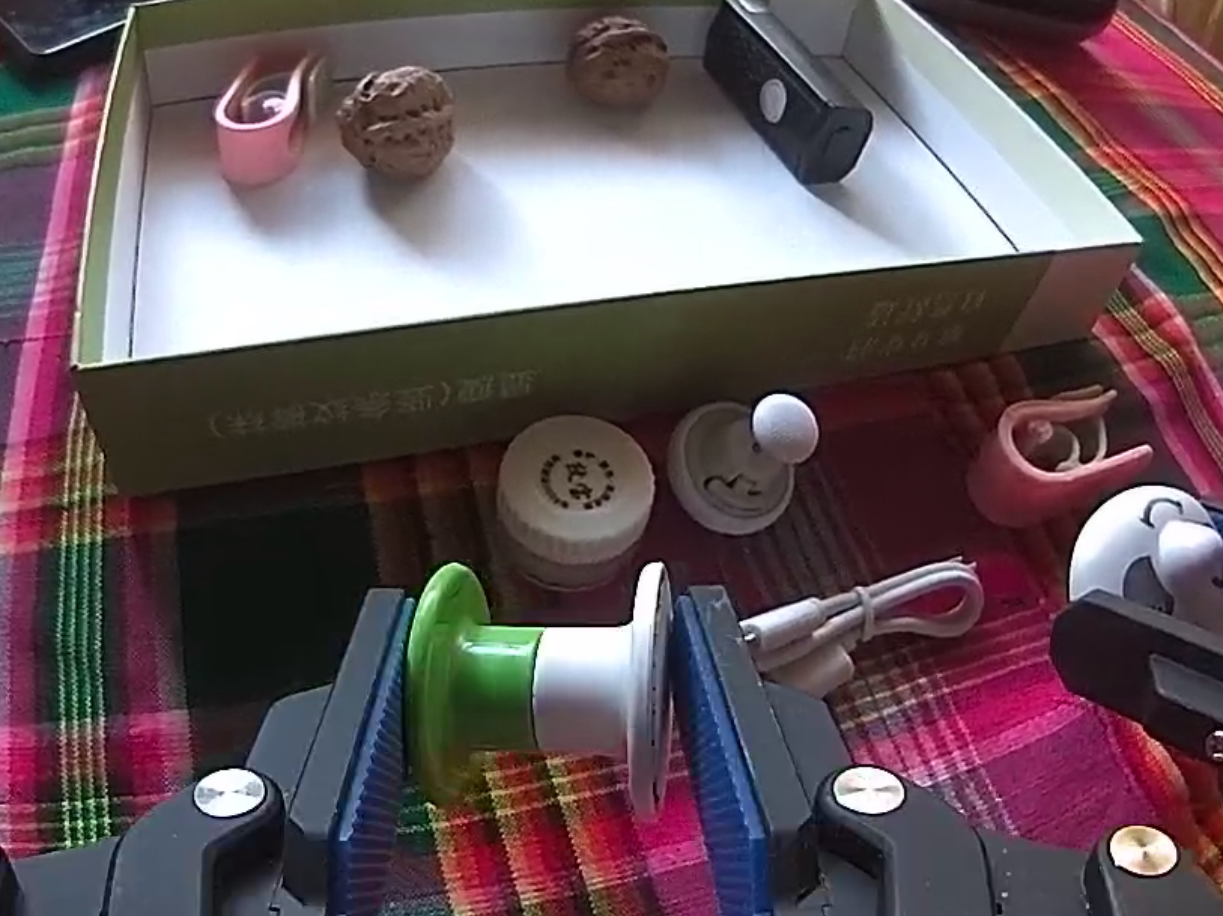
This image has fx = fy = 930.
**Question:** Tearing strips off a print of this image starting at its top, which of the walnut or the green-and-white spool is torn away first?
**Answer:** the walnut

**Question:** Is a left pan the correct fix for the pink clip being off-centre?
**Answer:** yes

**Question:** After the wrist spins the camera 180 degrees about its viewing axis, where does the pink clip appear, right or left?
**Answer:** right

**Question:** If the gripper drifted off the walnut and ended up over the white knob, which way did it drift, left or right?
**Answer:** right

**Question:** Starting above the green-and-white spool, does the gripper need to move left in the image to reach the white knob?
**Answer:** no

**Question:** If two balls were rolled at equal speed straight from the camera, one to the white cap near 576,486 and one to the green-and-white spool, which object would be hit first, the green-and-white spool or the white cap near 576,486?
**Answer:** the green-and-white spool

